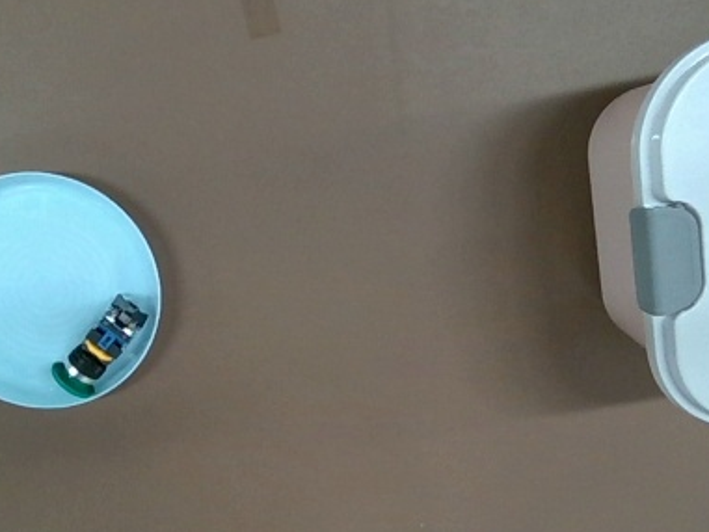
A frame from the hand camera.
Work out how far pixel (708, 324) is from the camera's viewpoint. Use cm. -> 44.2 centimetres
Checking: how far is the blue plate at (8, 272) from my camera right now? Use cm. -> 54.5 centimetres
How far is pixel (90, 493) from me, looking through this camera? Use cm. -> 58.1 centimetres
What is the distance between the camera and pixel (194, 326)? Use cm. -> 56.8 centimetres
Judging from the image, how far is pixel (654, 99) from the blue plate at (8, 272)? Use cm. -> 46.6 centimetres
From the camera's point of view, which is nearer: pixel (224, 118) or pixel (654, 99)? -> pixel (654, 99)
